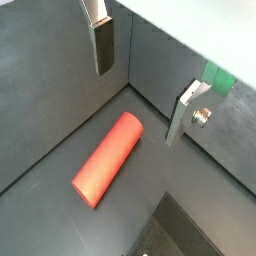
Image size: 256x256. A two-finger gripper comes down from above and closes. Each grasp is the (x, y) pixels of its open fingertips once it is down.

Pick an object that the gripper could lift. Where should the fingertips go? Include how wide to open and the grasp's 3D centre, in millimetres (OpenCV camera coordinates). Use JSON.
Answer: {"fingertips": [[90, 153], [131, 166]], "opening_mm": 84, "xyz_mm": [-28, 45, 306]}

